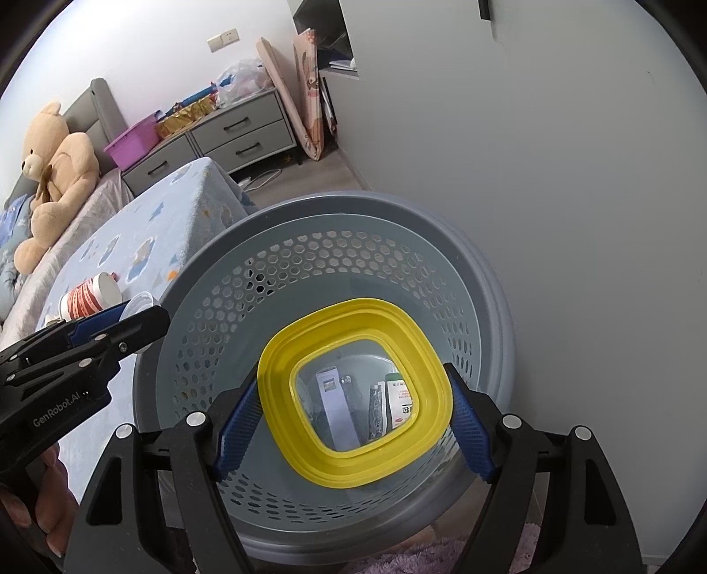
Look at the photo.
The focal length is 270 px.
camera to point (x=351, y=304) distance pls 120 mm
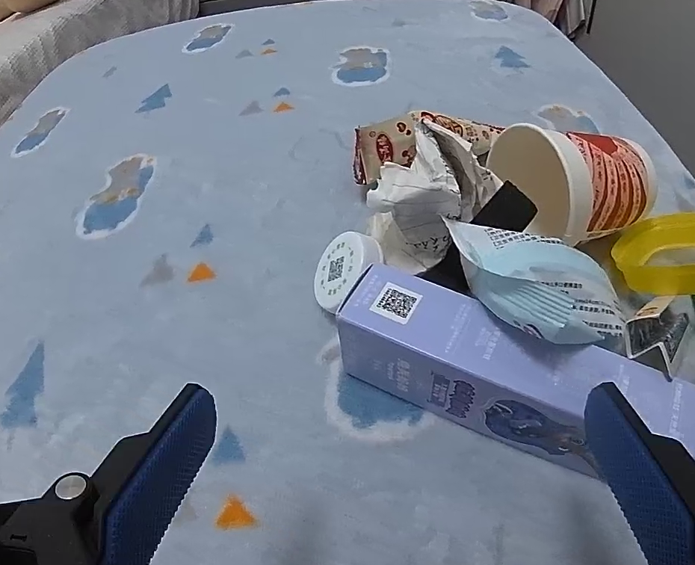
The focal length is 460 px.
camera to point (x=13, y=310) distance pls 242 mm
